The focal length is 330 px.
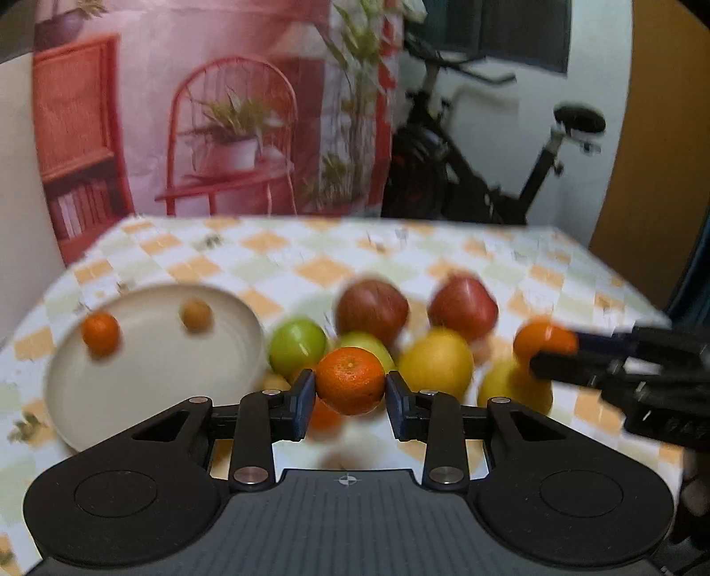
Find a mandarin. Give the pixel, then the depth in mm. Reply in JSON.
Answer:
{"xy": [349, 387], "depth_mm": 145}

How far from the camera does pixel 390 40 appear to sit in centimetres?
99.5

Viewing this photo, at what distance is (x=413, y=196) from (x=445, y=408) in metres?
1.445

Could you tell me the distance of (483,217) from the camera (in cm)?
122.9

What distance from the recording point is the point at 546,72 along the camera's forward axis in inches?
39.31

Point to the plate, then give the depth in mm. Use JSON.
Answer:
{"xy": [146, 399], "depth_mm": 209}

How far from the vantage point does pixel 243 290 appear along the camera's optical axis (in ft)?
1.129

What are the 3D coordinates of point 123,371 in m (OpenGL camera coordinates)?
(-0.188, -0.060, -0.225)

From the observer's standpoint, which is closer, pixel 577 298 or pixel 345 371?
pixel 345 371

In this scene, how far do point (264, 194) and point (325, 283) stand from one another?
0.716 meters

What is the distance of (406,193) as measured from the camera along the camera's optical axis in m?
1.443

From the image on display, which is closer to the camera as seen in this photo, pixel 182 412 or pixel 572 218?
pixel 182 412

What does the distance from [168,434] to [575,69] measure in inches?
65.38

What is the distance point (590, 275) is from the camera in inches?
17.57

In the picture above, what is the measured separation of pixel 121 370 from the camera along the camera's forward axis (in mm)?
226

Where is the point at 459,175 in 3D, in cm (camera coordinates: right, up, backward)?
(45.6, 51.2, -125.0)

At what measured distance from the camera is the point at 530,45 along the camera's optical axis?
3.392ft

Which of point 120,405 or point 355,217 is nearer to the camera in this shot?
point 120,405

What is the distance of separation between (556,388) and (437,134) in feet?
4.185
